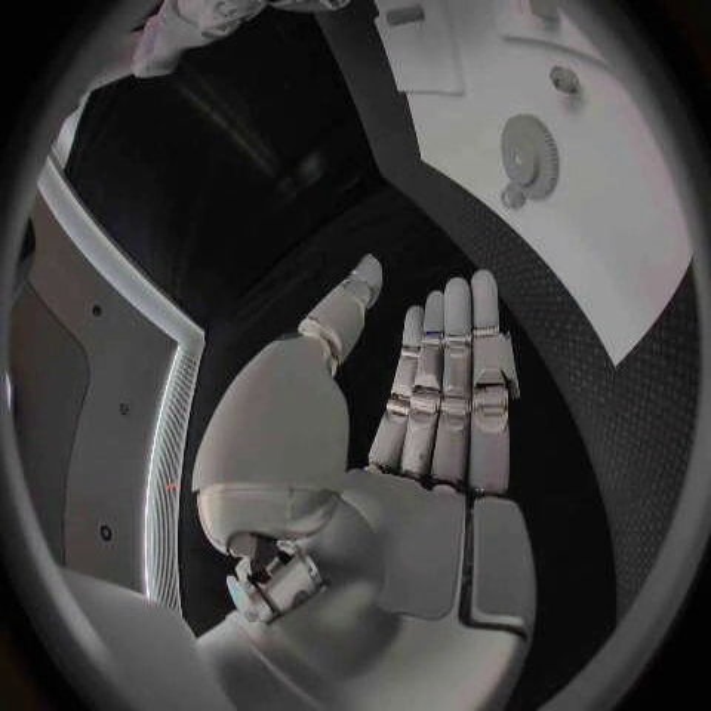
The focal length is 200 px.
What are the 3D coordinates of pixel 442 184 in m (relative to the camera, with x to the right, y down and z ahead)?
(0.137, -0.230, 0.275)

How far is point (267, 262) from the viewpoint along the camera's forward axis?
1409 millimetres

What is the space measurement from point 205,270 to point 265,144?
0.877 metres

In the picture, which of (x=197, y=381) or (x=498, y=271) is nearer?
(x=498, y=271)

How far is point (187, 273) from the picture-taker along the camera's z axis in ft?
3.845

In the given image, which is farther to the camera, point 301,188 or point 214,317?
point 214,317

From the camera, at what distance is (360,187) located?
1.175 meters

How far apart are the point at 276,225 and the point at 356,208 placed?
567 mm

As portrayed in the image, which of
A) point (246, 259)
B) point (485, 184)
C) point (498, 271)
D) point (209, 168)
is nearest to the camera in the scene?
point (485, 184)

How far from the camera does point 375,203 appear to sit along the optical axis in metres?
1.222

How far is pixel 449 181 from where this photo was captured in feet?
0.824

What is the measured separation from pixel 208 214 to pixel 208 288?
561mm

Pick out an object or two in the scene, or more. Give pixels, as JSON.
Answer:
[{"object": "gear", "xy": [531, 150]}, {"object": "board", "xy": [608, 236]}]

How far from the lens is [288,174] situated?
0.972 metres

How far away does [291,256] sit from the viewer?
142.1cm

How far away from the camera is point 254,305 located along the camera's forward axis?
4.631ft

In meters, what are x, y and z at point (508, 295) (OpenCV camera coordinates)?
(0.202, -0.067, 0.228)

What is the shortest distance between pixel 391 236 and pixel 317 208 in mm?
556
